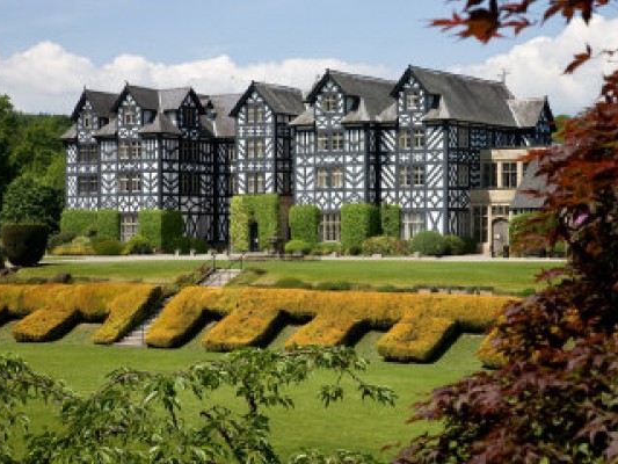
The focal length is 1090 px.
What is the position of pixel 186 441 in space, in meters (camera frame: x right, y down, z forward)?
(-1.12, 1.90, 9.92)

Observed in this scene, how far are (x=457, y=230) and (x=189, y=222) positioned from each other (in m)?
18.7

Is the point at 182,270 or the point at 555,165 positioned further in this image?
the point at 182,270

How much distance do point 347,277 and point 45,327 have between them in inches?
487

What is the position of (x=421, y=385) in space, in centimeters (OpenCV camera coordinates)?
(268, 366, 2598)

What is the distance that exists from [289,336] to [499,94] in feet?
131

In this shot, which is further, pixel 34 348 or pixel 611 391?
pixel 34 348

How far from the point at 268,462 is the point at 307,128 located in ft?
185

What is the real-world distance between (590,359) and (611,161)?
1251 mm

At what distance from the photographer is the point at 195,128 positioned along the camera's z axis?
72500 mm

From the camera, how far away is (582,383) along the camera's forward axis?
6.83 m

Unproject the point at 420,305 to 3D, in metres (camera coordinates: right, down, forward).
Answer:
(3.28, 2.17, 32.10)

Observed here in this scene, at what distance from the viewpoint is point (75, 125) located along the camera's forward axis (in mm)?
74441

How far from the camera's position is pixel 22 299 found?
1526 inches

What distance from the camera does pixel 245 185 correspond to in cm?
7085

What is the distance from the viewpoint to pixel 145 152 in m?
70.8

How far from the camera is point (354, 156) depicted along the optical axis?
2556 inches

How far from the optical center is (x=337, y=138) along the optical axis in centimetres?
6580

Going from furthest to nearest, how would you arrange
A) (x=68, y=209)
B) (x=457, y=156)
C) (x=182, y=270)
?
(x=68, y=209) > (x=457, y=156) > (x=182, y=270)

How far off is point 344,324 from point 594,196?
25495mm

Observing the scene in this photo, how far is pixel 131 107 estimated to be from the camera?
7128 centimetres

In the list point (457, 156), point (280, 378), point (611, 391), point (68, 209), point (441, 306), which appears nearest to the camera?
point (611, 391)

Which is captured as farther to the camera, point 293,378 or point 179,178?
point 179,178
